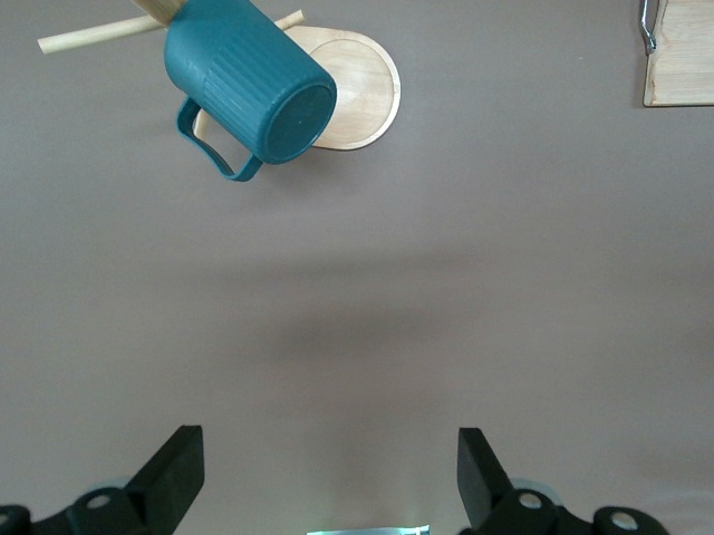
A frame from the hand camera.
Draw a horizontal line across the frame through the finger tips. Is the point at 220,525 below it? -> yes
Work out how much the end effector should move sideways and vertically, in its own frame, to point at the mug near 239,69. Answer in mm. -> left 64 mm; up 177 mm
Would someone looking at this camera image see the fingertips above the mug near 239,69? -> no
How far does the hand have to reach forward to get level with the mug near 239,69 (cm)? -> 11.5 cm
